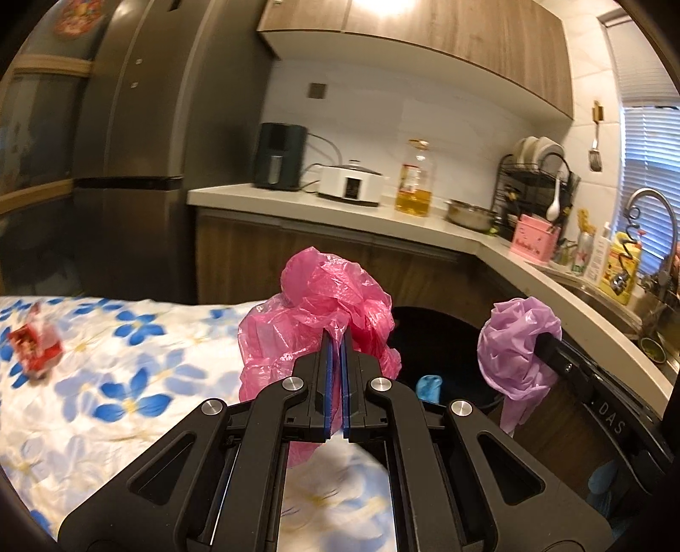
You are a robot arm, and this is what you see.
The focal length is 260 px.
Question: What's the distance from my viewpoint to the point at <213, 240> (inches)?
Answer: It's about 32.7 inches away.

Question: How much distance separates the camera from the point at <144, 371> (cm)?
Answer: I'd estimate 24.5 centimeters.

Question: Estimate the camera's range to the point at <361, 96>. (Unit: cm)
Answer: The point at <361, 96> sits about 111.2 centimeters away.

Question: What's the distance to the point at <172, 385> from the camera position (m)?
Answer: I'd say 0.245 meters.

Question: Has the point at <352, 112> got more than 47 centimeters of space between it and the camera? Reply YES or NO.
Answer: YES

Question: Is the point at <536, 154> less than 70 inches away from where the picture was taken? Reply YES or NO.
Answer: YES

